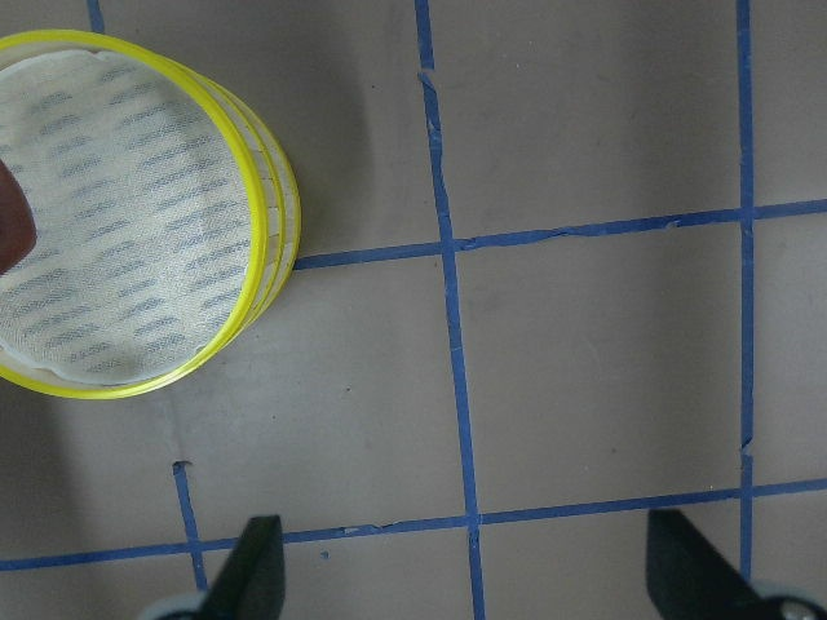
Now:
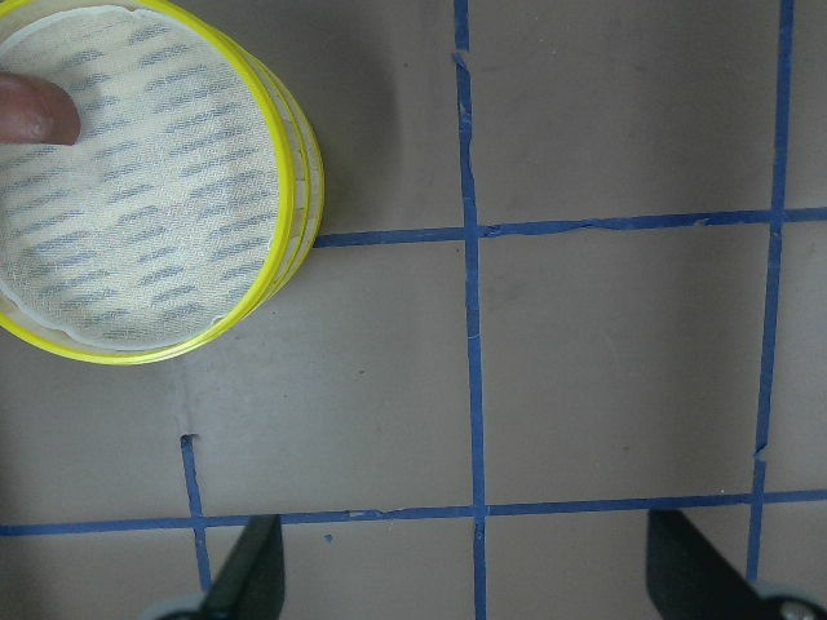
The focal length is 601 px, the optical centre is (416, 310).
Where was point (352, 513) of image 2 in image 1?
[347, 529]
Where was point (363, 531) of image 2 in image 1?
[359, 547]
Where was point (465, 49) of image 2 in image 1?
[431, 68]
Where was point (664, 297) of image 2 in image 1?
[642, 300]
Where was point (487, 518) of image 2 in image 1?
[481, 527]
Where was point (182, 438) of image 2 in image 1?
[175, 465]
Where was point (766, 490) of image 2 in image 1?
[755, 483]
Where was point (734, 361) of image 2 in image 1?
[715, 358]
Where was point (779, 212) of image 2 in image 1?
[749, 210]
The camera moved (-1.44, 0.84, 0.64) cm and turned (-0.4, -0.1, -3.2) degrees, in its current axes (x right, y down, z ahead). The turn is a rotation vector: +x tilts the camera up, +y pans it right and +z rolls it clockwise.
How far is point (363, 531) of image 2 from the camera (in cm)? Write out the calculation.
Match in image 1: (359, 547)
Lens distortion: small
Corrected for the turn = (359, 547) rotated by (0.4, 0.1, 3.2) degrees = (347, 539)
Parallax in x = 347 - 363 = -16 px
Pixels from centre = 347 - 416 = -69 px
Depth = (focal length * move right - pixels from centre * move ahead) / parallax = (601 * (-1.44) - (-69) * 0.64) / (-16) = (-865.44 - (-44.16)) / (-16) = -821.28 / (-16) = 51.3 cm
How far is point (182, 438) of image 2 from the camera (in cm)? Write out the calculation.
Match in image 1: (175, 465)
Lens distortion: small
Corrected for the turn = (175, 465) rotated by (0.4, 0.1, 3.2) degrees = (168, 447)
Parallax in x = 168 - 182 = -14 px
Pixels from centre = 168 - 416 = -248 px
Depth = (focal length * move right - pixels from centre * move ahead) / parallax = (601 * (-1.44) - (-248) * 0.64) / (-14) = (-865.44 - (-158.72)) / (-14) = -706.72 / (-14) = 50.5 cm
